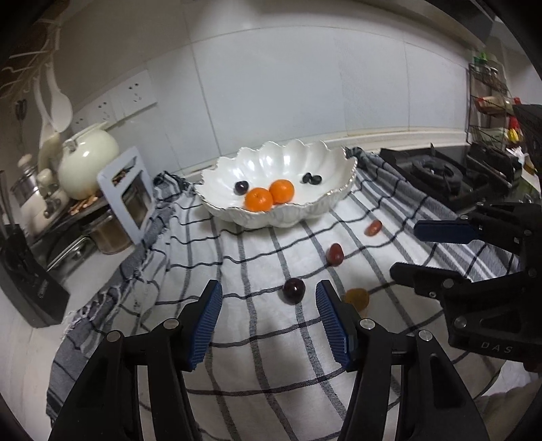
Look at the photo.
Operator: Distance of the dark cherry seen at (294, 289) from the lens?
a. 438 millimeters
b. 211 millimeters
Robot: b
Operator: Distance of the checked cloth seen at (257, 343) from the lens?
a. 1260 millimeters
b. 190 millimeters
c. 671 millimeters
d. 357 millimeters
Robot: b
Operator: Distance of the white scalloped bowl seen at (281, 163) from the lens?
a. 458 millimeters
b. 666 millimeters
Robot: a
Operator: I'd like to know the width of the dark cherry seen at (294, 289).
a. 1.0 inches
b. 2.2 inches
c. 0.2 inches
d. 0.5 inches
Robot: a
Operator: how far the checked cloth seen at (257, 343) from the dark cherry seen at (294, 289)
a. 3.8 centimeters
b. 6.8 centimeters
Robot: b
